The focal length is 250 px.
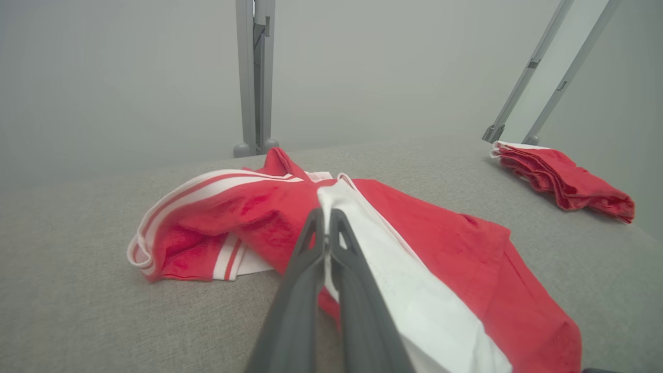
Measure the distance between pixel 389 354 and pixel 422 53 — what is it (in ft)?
2.564

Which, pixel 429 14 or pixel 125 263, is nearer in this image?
pixel 125 263

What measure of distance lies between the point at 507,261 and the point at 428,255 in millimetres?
91

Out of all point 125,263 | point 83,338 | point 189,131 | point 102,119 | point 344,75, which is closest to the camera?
point 83,338

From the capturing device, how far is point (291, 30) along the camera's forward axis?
523 mm

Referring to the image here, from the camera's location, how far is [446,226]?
23.1cm

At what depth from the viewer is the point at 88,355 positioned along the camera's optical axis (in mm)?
132

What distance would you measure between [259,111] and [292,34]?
0.595 ft

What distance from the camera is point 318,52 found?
572 millimetres

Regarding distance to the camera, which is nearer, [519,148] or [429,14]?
[519,148]

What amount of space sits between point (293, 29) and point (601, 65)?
0.970 meters

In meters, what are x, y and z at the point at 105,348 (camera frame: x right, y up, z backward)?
(-0.125, -0.094, -0.136)

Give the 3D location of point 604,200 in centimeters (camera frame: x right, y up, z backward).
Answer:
(37.0, -2.7, -32.8)

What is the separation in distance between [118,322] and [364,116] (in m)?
0.683

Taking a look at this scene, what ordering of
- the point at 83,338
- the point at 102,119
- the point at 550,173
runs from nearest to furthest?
the point at 83,338
the point at 550,173
the point at 102,119

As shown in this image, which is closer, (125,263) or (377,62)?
(125,263)

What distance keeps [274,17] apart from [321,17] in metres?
0.099

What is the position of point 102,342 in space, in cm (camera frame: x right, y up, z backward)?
(-12.9, -9.2, -13.8)

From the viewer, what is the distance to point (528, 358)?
6.22 inches

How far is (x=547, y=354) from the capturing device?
16.5cm

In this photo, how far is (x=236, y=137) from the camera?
59.4 cm

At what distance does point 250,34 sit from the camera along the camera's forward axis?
489 mm

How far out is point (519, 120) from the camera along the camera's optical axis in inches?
39.12
